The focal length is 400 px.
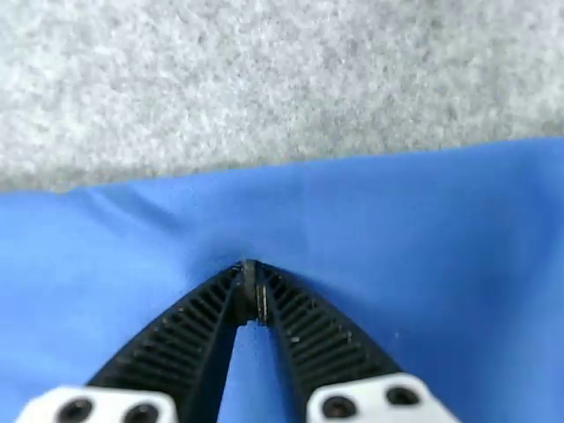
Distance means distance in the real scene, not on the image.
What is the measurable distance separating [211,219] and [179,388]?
0.052 metres

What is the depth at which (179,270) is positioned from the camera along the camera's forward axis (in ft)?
0.395

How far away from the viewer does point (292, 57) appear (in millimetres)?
124

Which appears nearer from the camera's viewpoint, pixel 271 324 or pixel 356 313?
pixel 271 324

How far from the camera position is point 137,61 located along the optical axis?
0.396 feet

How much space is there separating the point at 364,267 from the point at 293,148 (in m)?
0.044

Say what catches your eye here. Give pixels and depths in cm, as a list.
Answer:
- blue shirt (397,228): 12.4 cm

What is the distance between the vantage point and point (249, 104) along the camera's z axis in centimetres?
12.4

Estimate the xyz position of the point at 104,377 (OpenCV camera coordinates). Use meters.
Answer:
(-0.034, 0.035, 0.082)

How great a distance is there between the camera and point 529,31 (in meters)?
0.127

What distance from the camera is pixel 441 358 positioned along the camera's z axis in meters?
0.128

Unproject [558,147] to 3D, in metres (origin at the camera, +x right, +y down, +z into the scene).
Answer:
(0.086, -0.018, 0.120)

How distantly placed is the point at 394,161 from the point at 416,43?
0.038 metres

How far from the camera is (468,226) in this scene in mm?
124

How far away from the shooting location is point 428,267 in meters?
0.125

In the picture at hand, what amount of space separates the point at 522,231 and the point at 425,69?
0.059 metres
